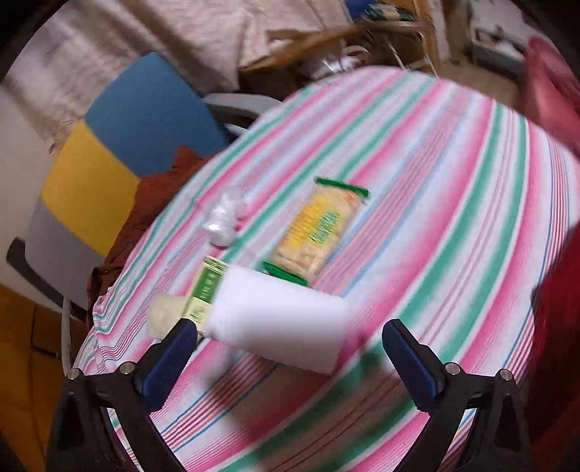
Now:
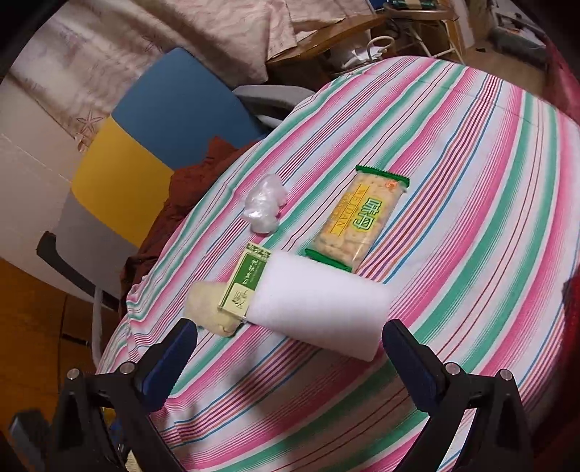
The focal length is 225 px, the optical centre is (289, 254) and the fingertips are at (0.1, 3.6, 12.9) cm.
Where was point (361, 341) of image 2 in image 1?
[320, 354]
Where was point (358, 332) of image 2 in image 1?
[316, 346]
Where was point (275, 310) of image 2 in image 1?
[233, 324]
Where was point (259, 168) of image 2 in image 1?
[222, 179]
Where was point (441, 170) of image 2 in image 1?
[403, 180]
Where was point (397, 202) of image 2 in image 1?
[355, 214]
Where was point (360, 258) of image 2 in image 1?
[316, 271]
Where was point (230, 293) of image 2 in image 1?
[188, 308]
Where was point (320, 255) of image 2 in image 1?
[276, 268]
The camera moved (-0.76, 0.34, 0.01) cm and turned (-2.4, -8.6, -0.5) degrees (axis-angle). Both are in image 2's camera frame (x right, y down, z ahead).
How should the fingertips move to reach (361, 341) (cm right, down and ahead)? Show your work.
Same point in image 1: (320, 354)
Lens distortion: small
Without the rotation = (320, 354) rotated by (2.4, 8.6, 0.5) degrees = (354, 346)
Shift in x = 354 − 361 = -7 px, too small to triangulate
Depth by eye ≈ 14.2 cm
Right of the camera ≈ 5.1 cm
Down from the camera ≈ 6.0 cm
From the fingertips = (right, down, depth) − fingertips = (5.1, 6.0, 14.2) − (0.1, 3.6, 12.9) = (5.0, 2.4, 1.3) cm
If I closed now, would that point be between the fingertips? no
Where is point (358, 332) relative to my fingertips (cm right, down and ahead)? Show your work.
Same point in image 1: (316, 346)
Lens distortion: small
Without the rotation = (316, 346) rotated by (2.4, 8.6, 0.5) degrees = (350, 338)
Shift in x = 350 − 358 = -8 px, too small to triangulate
Depth by eye ≈ 14.3 cm
Right of the camera ≈ 4.8 cm
Down from the camera ≈ 5.4 cm
From the fingertips = (right, down, depth) − fingertips = (4.8, 5.4, 14.3) − (0.1, 3.6, 12.9) = (4.7, 1.8, 1.4) cm
If I closed now, would that point be between the fingertips? no
